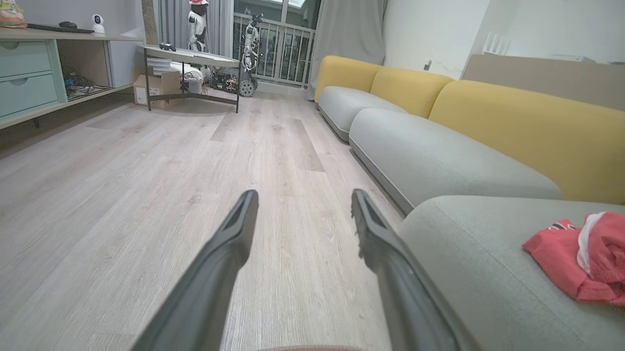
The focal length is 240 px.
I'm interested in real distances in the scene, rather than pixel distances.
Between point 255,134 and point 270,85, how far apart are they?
199.3 cm

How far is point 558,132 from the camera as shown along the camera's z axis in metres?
0.983

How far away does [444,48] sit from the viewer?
213.7 cm

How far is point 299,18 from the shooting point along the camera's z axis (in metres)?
3.402

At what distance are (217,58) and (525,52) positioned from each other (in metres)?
2.388

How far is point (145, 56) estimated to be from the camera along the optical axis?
1.622m

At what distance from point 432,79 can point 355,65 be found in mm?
1060

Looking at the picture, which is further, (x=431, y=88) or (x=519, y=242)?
(x=431, y=88)

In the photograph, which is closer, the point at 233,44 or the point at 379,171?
the point at 379,171

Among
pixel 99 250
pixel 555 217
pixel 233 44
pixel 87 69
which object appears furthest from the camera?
pixel 233 44

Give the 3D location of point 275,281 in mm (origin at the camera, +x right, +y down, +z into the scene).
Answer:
(-101, 333, 691)

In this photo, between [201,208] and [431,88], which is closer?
[201,208]

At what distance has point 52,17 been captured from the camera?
1.358m

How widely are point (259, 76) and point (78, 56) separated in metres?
2.353

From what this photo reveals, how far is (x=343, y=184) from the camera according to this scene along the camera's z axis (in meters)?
1.312

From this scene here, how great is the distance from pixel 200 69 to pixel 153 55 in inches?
49.35

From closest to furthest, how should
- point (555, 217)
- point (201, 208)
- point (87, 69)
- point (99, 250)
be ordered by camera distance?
point (555, 217), point (99, 250), point (201, 208), point (87, 69)

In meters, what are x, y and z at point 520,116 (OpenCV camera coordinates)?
(1.055, -0.256, 1.155)

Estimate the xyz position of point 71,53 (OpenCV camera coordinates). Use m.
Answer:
(-1.524, -0.730, 1.436)

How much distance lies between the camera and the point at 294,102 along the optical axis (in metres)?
3.127

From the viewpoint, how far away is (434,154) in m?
0.975

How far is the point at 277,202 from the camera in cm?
105.6

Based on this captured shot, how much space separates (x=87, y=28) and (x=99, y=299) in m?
2.074
